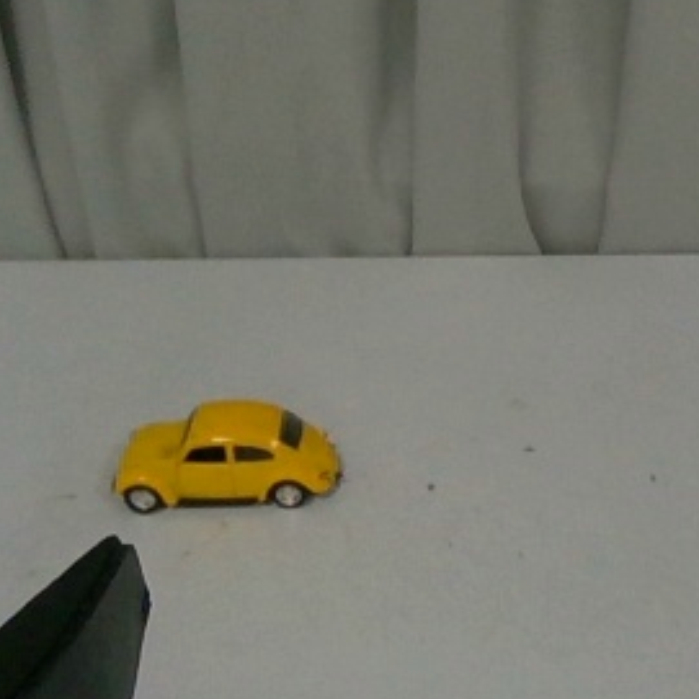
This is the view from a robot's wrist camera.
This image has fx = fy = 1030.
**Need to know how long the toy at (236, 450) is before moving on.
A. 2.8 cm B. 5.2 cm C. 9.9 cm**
C. 9.9 cm

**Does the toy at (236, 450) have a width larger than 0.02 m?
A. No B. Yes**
B. Yes

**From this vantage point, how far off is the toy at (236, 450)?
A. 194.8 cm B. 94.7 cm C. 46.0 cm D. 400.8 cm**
C. 46.0 cm

